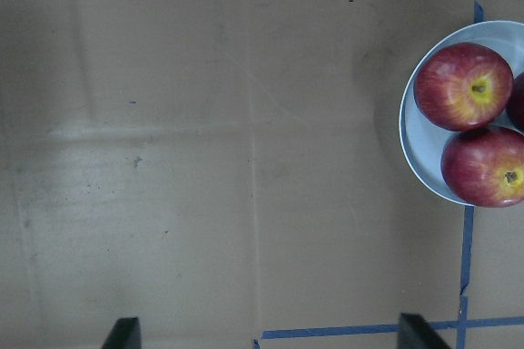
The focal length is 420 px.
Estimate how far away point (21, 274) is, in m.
0.463
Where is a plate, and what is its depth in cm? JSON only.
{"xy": [424, 140], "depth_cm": 43.2}
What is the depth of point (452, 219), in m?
0.457
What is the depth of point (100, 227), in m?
0.454
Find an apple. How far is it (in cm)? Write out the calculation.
Pixel: (462, 88)
Opposite edges: (432, 55), (494, 117)
Size in pixels = sqrt((494 - 432)**2 + (117 - 55)**2) = 88 px
True size ~ 7.6 cm
Distance from the camera = focal length * true size / size in pixels = 420 * 7.6 / 88 = 36.3 cm
